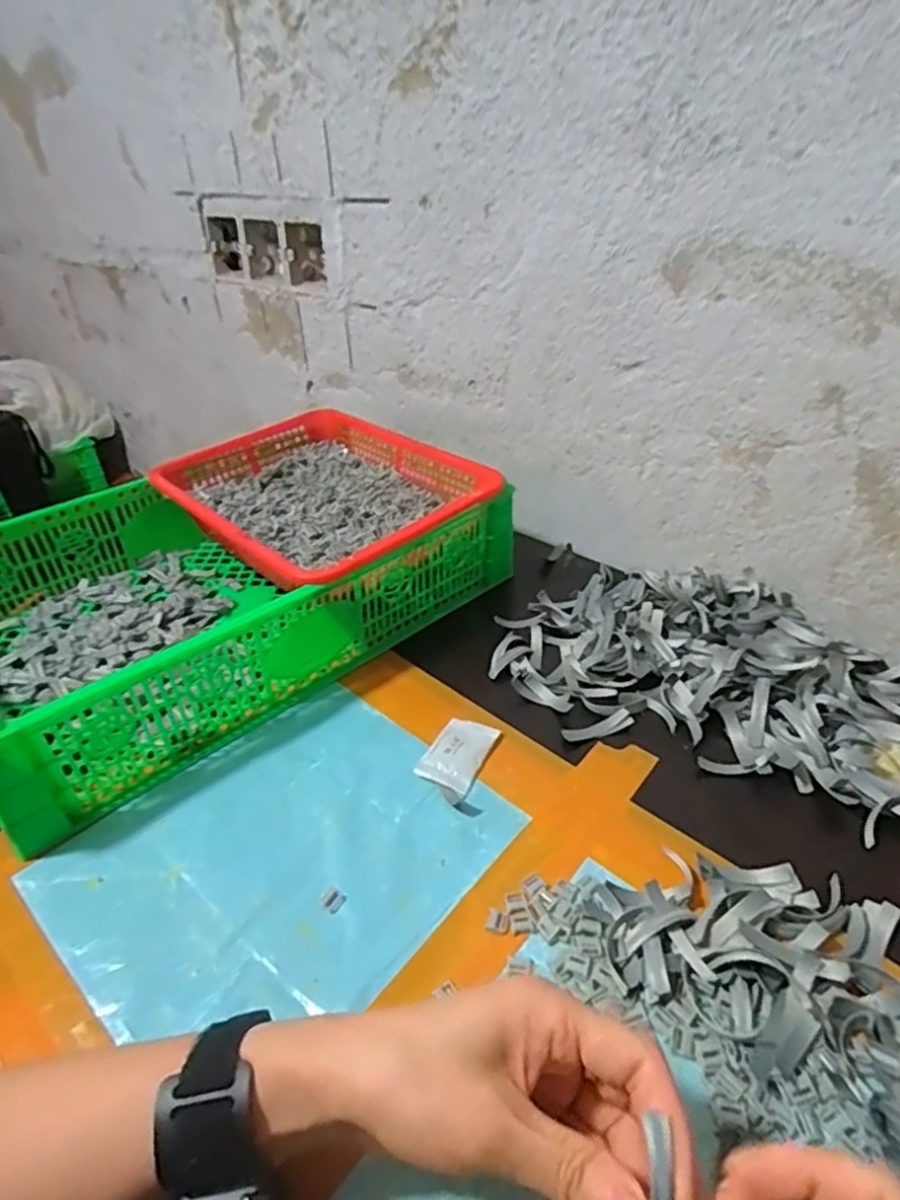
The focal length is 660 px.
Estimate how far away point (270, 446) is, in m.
0.616
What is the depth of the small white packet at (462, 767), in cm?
47.6
